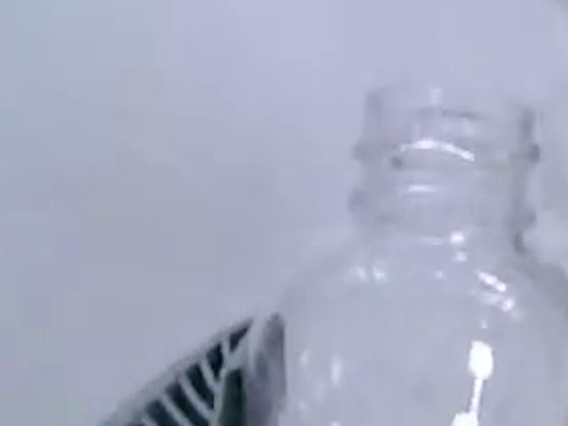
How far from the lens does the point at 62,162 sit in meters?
0.30

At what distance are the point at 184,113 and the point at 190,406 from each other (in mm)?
197

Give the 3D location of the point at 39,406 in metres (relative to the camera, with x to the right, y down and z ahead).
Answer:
(-0.072, 0.057, 0.282)

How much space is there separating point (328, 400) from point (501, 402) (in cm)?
2.1

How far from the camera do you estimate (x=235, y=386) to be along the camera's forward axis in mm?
112

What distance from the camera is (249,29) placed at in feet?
0.97

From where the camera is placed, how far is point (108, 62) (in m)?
0.31

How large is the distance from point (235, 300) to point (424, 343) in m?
0.17

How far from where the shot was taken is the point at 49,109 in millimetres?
309

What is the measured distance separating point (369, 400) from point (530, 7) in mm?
190

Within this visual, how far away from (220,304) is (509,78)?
10.9 centimetres

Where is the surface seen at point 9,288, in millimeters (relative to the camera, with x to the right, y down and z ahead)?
(-84, 23, 294)

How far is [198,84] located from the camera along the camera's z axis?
0.970ft

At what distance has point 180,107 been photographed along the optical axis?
0.29 metres

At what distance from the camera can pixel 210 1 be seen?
30.3cm

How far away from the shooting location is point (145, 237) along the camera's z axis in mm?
288

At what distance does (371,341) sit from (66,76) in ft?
0.73

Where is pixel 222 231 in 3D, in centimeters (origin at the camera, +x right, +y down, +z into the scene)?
(-1.8, 0.6, 28.1)
